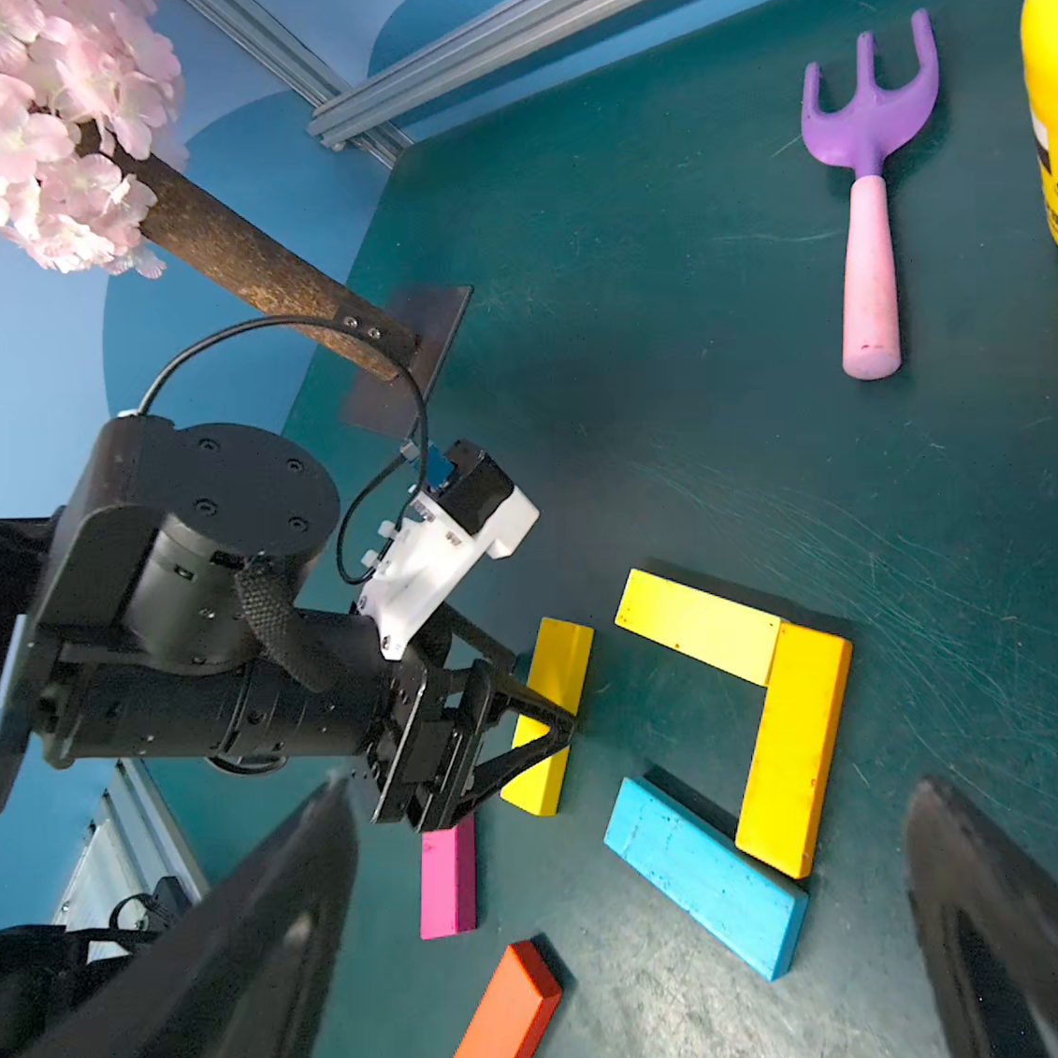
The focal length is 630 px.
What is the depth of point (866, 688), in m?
0.27
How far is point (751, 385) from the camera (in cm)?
35.4
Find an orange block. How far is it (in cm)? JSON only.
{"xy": [519, 1003], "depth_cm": 29.6}
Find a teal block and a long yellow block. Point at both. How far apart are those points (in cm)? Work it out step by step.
Teal block: pixel (744, 902), depth ≈ 25.2 cm
Long yellow block: pixel (713, 629), depth ≈ 30.4 cm
Gap across the image ≈ 9.1 cm
Depth gap = 30.4 - 25.2 = 5.2 cm
Total distance = sqrt(gap across the image^2 + depth gap^2) = sqrt(9.1^2 + 5.2^2) = 10.5 cm
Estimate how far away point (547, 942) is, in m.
0.31
